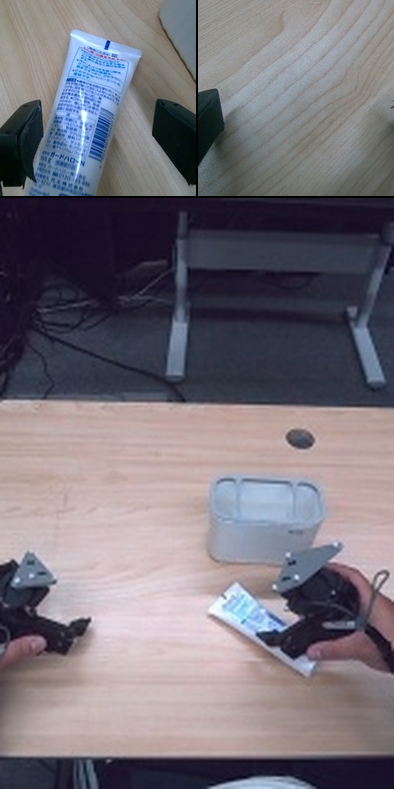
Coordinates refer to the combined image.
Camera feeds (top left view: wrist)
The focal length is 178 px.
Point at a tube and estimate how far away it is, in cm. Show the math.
Pixel: (90, 110)
Edge pixels: (51, 112), (112, 132)
Span in pixels = √((112 − 51)² + (132 − 112)²) = 64 px
True span ≈ 4.1 cm
Distance from the camera = focal length × true span / span in pixels = 178 × 4.1 / 64 = 11.4 cm
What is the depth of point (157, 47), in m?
0.162
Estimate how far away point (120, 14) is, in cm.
17.0
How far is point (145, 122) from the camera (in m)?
0.142
